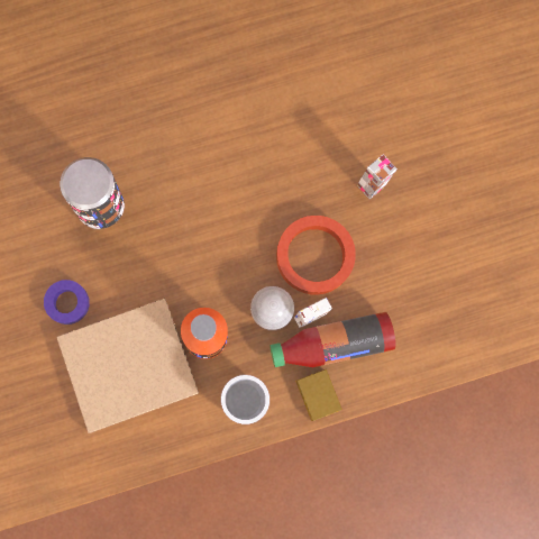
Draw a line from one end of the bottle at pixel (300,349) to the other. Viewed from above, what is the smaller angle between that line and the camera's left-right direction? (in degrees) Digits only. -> 13
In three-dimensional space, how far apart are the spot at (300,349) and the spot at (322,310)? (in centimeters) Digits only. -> 6.1
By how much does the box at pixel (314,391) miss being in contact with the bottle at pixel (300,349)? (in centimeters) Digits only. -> 0.5
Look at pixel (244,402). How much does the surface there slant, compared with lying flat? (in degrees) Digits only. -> 0
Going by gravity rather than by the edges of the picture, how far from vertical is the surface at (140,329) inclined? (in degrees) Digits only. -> 90
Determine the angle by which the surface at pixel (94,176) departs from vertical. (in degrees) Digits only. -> 90
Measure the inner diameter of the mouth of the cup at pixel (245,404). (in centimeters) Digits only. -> 5.0
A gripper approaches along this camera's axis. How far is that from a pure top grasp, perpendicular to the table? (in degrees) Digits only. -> 10
